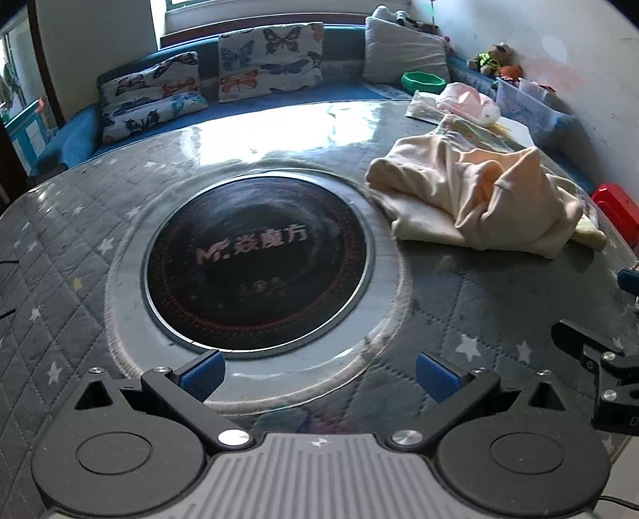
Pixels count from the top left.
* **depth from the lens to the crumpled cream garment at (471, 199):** 24.8cm
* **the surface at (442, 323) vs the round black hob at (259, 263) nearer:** The surface at (442, 323)
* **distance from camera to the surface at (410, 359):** 21.2cm
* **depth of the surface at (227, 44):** 117.9cm
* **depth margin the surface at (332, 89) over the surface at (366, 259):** 111.9cm
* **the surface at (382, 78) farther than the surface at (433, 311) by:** 122.7cm
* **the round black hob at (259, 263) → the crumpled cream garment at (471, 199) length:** 20.9cm
